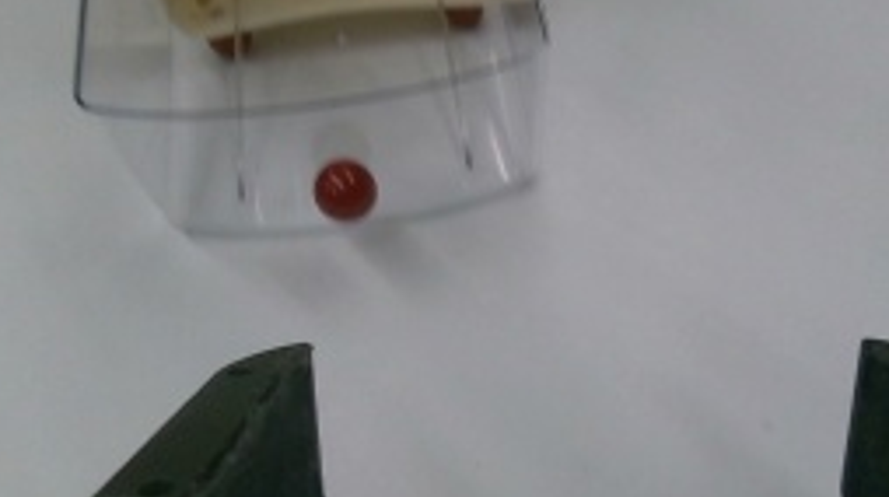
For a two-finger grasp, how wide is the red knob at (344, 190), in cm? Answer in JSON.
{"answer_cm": 1.8}
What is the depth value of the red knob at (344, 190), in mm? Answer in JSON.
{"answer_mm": 237}
